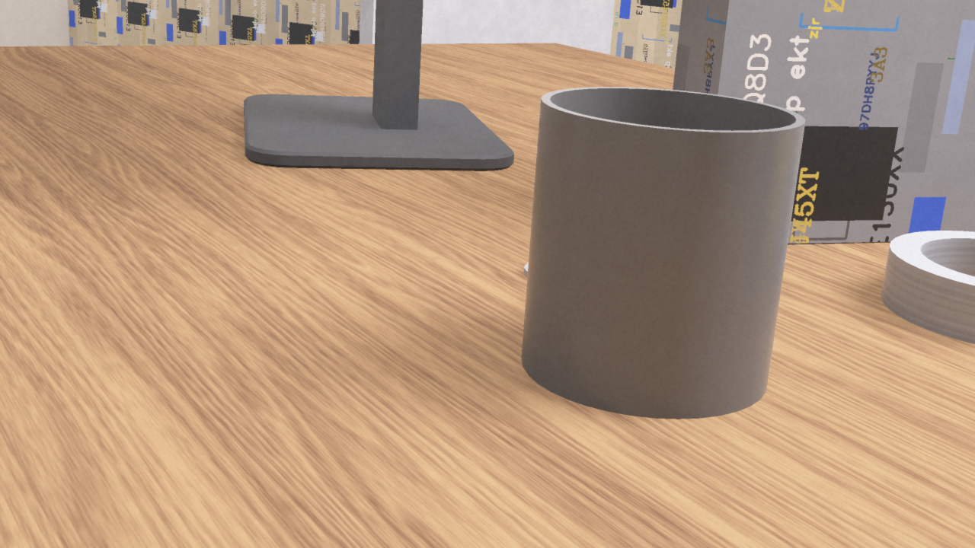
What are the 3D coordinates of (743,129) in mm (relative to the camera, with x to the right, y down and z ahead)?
(94, -53, 426)

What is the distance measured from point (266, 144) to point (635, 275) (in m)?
0.399

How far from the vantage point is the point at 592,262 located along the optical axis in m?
0.376

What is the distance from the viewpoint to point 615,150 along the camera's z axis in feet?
1.189

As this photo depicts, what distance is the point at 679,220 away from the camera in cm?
36.3

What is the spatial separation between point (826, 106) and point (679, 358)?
0.260m

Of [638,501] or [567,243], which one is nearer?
[638,501]

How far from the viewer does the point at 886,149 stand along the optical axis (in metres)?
0.602

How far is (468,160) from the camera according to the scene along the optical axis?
723mm

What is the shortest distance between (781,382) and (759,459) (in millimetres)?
68

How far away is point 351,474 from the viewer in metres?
0.332

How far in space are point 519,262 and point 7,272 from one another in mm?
222

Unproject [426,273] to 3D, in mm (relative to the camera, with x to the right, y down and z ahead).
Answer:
(-27, 0, 518)

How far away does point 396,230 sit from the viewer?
58.4 centimetres

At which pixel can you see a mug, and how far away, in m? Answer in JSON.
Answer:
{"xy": [658, 248], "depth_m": 0.366}

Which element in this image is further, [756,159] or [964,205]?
[964,205]

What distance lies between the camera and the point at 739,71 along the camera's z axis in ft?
1.857

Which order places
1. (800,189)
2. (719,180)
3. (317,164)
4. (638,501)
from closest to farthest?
(638,501)
(719,180)
(800,189)
(317,164)
